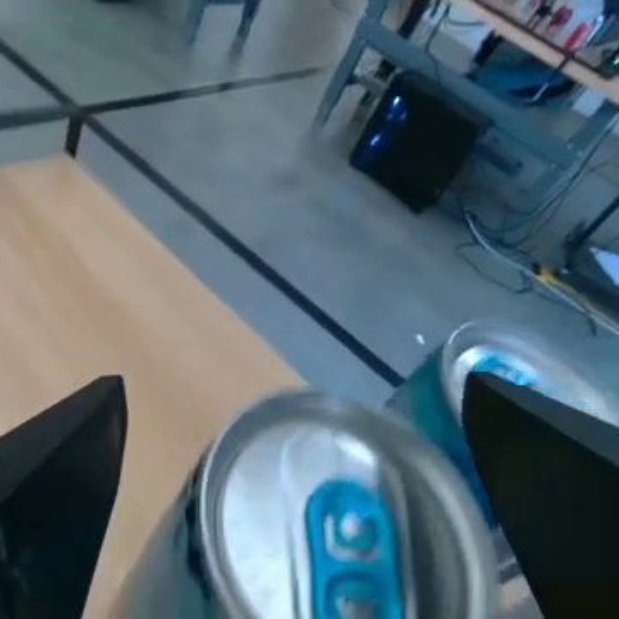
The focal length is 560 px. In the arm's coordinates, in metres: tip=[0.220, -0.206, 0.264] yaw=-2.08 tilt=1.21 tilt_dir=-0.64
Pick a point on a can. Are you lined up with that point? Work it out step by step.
Can: pixel (250, 542)
Where the gripper would land if lowered vertically: (290, 403)
Error right in the image ≈ -0.007 m
Error up in the image ≈ -0.027 m
Image right, in the arm's axes = (cos(yaw), sin(yaw)) = (cos(-2.08), sin(-2.08)) = (-0.487, -0.873)
Image up, in the arm's axes = (-sin(yaw), cos(yaw)) = (0.873, -0.487)
Move = error right * image right + error up * image up = -0.007 * (-0.487, -0.873) + (-0.027) * (0.873, -0.487) = (-0.020, 0.019) m
Goal = tip + move = (0.220, -0.206) + (-0.020, 0.019) = (0.200, -0.187) m
Length of the move = sqrt((-0.020)^2 + 0.019^2) = 0.028 m
Lined up (within 0.02 m)? 0.028 >= 0.02, so no
